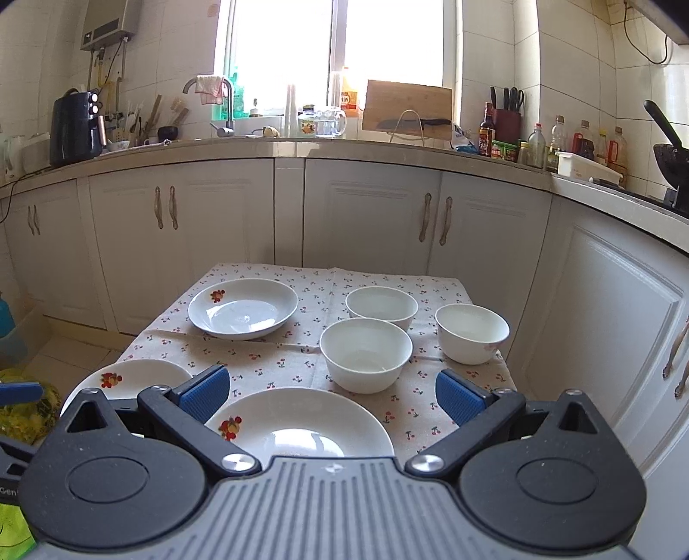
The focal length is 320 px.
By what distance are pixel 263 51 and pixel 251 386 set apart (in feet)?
4.956

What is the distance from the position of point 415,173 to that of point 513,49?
982mm

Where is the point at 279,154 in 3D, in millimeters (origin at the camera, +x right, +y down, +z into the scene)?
(-145, -378, 796)

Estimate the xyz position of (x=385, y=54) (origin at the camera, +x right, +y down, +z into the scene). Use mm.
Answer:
(236, -1094, 1143)

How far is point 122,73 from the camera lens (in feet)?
3.574

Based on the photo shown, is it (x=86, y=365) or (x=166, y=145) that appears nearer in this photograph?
(x=166, y=145)

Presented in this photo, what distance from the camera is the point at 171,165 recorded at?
2.822 ft

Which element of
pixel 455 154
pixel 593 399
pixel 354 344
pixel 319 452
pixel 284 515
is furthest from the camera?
pixel 455 154

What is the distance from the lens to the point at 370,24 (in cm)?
107.8

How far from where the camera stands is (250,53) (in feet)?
3.861

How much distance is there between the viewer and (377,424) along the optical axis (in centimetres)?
29.4

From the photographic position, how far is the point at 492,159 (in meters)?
0.743

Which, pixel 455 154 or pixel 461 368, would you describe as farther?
pixel 455 154

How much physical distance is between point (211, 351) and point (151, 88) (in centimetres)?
149.8

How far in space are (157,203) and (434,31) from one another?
55.31 inches

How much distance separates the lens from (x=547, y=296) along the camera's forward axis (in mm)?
841

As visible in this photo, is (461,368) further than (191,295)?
No

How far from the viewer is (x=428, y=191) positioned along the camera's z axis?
0.847 meters

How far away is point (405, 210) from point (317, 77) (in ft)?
2.868

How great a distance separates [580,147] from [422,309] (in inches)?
39.44

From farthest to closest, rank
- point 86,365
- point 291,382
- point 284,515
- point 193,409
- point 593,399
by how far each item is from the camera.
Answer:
point 86,365 > point 593,399 > point 291,382 > point 193,409 > point 284,515

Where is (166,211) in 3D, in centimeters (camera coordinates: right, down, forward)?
(-55.3, -27.6, 93.3)

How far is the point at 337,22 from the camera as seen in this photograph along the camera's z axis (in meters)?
1.078
